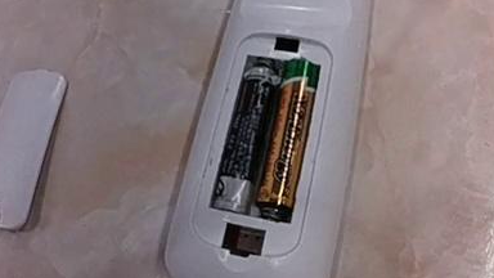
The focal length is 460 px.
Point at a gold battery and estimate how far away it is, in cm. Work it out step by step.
Location: (300, 83)
Edge pixels: (272, 218), (303, 59)
Size in pixels = √((303 - 272)² + (218 - 59)²) = 162 px
Real size ≈ 4.5 cm
Depth = focal length × real size / size in pixels = 460 × 4.5 / 162 = 12.8 cm
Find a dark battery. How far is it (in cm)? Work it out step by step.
Location: (242, 157)
Edge pixels: (230, 210), (268, 58)
Size in pixels = √((268 - 230)² + (210 - 58)²) = 157 px
Real size ≈ 4.4 cm
Depth = focal length × real size / size in pixels = 460 × 4.4 / 157 = 12.9 cm
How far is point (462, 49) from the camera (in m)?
0.15
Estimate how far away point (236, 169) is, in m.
0.12
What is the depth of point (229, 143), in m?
0.12
